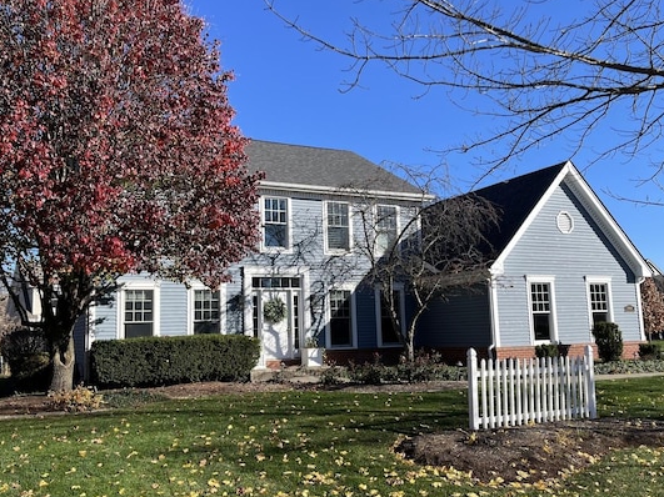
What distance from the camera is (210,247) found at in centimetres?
1295

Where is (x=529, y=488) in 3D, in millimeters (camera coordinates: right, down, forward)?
(1940, 2368, 6065)

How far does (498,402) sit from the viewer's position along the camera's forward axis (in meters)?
8.54

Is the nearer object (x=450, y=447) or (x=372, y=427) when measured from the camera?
(x=450, y=447)

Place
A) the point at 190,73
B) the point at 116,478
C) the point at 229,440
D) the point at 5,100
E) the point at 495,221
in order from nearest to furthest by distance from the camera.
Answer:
the point at 116,478, the point at 229,440, the point at 5,100, the point at 190,73, the point at 495,221

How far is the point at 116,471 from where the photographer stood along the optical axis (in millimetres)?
6437

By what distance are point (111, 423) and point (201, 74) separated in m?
7.05

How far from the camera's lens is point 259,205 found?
61.6ft

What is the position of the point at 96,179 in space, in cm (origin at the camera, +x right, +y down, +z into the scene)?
(-393, -116, 1011)

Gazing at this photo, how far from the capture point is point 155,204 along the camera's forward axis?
37.9 feet

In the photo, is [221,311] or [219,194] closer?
[219,194]

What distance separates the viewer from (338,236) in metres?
20.2

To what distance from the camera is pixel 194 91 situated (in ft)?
40.4

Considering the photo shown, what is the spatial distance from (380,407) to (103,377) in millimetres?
7927

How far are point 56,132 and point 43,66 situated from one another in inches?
44.1

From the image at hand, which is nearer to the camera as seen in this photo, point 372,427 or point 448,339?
point 372,427

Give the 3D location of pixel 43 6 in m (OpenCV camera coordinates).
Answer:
(-5.01, -4.20, 10.50)

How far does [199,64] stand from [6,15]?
3.51m

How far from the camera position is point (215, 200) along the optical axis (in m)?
12.4

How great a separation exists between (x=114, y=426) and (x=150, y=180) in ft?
15.5

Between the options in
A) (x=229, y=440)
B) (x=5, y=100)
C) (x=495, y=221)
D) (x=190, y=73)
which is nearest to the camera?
(x=229, y=440)

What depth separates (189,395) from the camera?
13484mm

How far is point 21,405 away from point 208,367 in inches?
193
